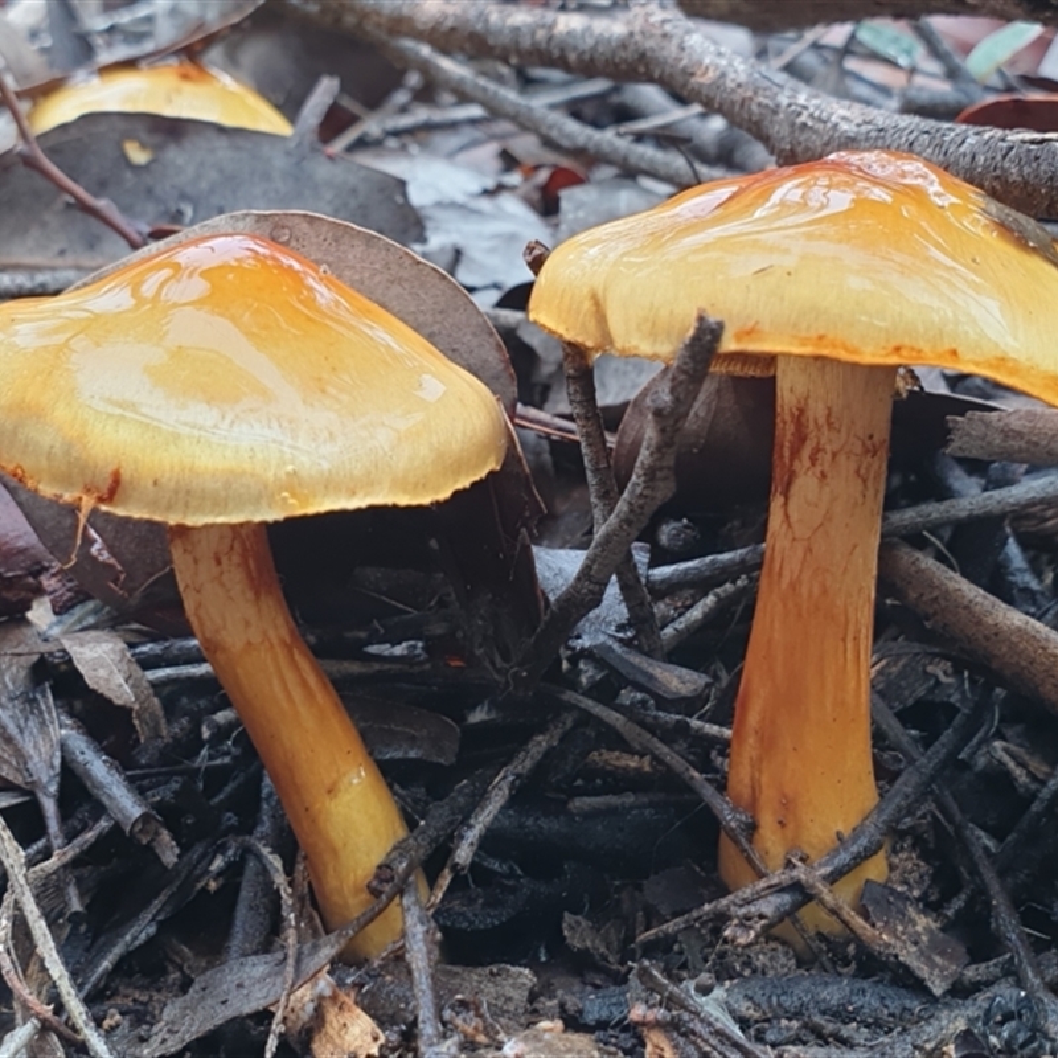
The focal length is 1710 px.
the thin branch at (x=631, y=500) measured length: 3.7 cm.
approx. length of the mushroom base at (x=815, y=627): 5.6 cm.
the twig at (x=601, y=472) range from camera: 17.2 cm.
